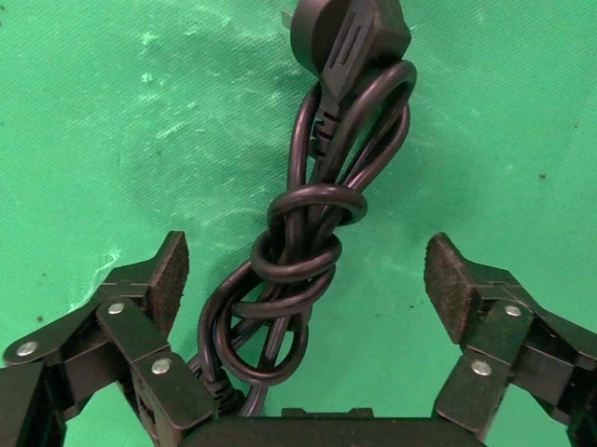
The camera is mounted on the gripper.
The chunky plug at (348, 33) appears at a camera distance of 0.112m.
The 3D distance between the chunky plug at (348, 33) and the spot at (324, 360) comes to 0.136m.
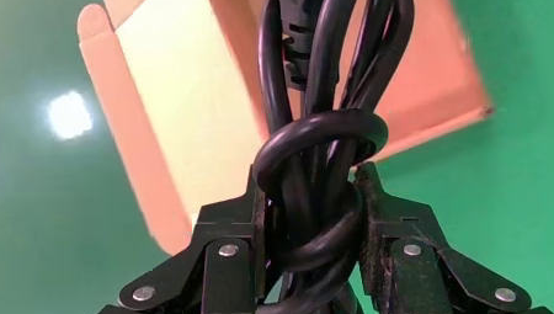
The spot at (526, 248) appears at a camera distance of 0.431m.
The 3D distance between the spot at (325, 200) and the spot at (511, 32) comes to 0.333m.
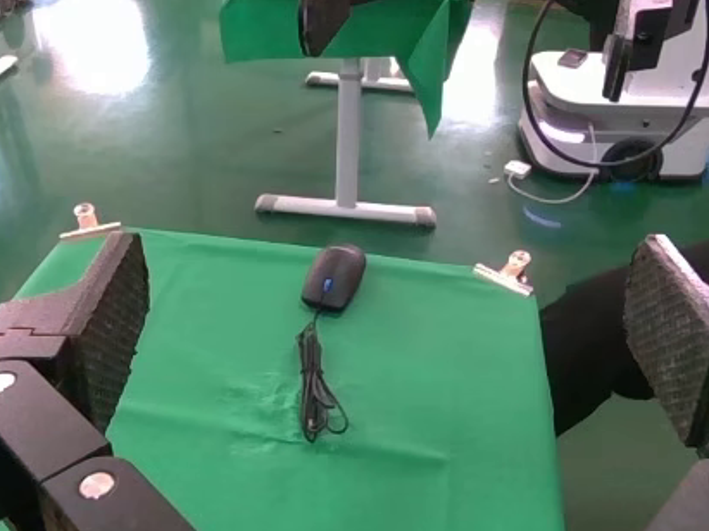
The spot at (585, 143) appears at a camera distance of 2.230m.
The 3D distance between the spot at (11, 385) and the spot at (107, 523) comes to 0.032m.
